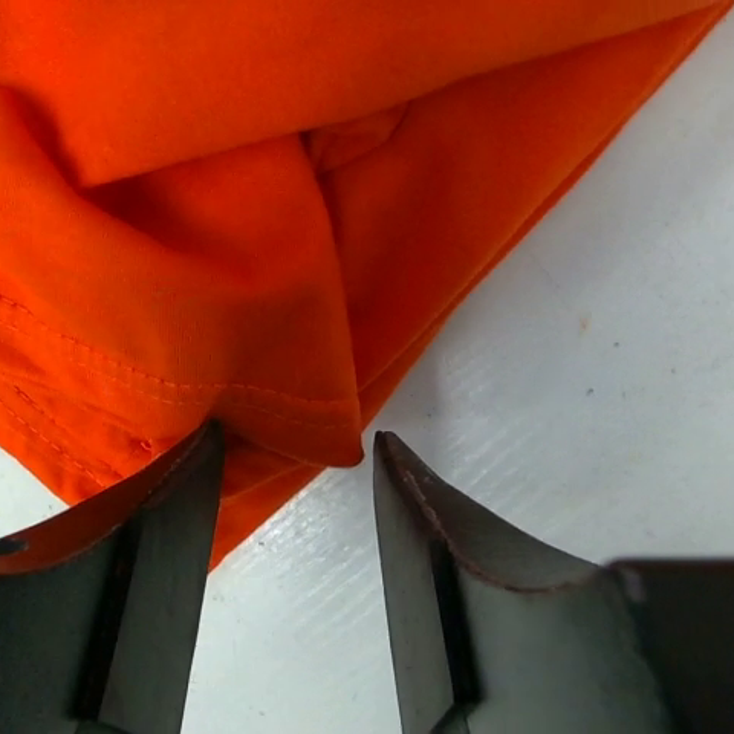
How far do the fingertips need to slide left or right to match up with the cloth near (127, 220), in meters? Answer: Left 0.034 meters.
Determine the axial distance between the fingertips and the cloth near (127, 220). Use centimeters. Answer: 2.1 centimeters.
